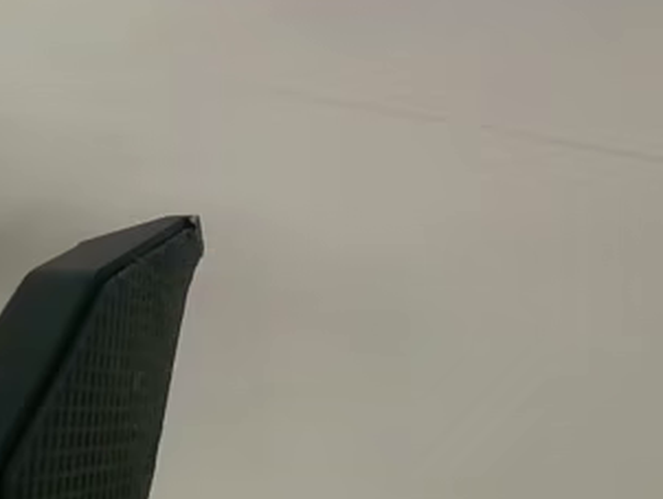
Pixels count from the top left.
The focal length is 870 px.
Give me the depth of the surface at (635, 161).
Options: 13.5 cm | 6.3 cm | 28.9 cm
28.9 cm
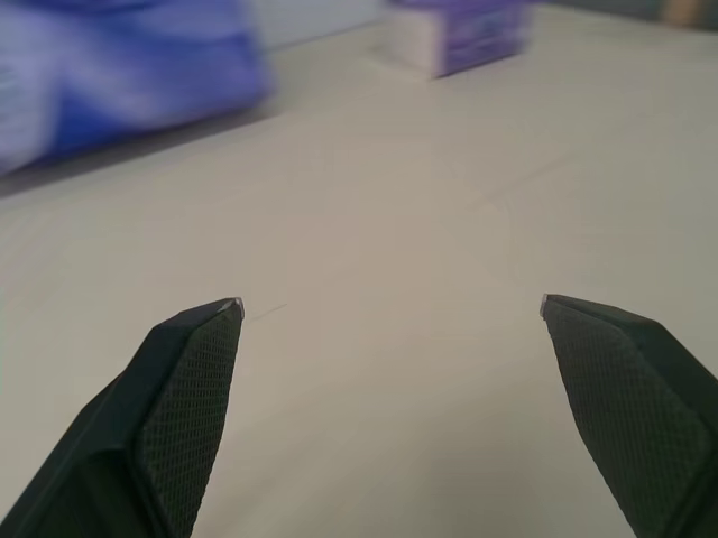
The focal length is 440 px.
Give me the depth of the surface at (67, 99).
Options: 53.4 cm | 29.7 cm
29.7 cm
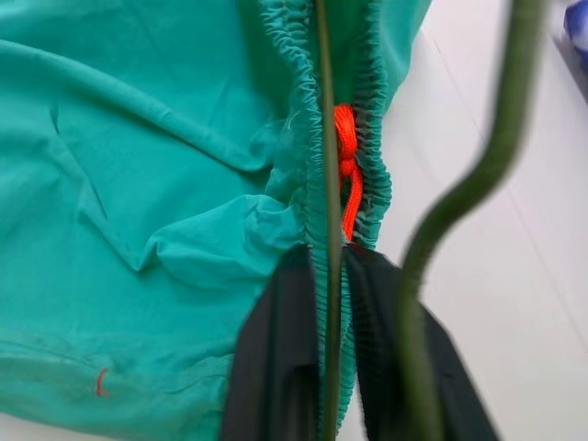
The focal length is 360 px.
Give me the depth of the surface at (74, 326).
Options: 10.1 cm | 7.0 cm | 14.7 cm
14.7 cm
